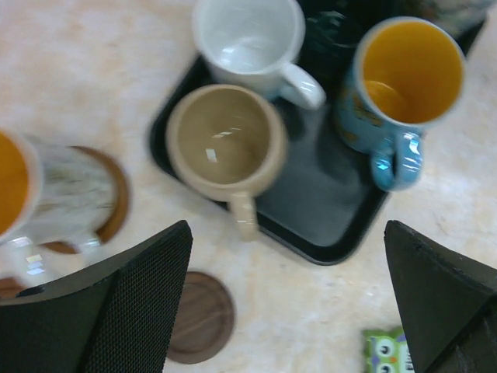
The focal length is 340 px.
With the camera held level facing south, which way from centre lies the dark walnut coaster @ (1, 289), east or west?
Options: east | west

east

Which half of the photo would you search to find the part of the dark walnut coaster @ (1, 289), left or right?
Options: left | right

left

